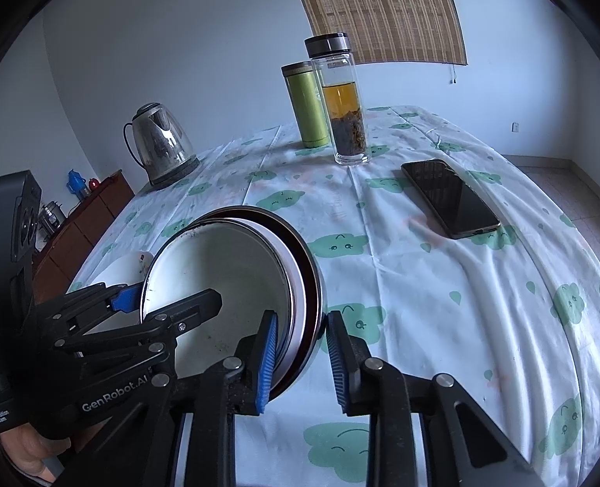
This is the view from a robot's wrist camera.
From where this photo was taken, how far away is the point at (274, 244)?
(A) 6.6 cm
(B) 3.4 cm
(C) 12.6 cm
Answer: (C) 12.6 cm
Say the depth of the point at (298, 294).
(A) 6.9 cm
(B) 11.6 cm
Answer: (B) 11.6 cm
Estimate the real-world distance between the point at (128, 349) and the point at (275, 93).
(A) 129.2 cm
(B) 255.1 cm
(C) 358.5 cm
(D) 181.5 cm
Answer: (D) 181.5 cm
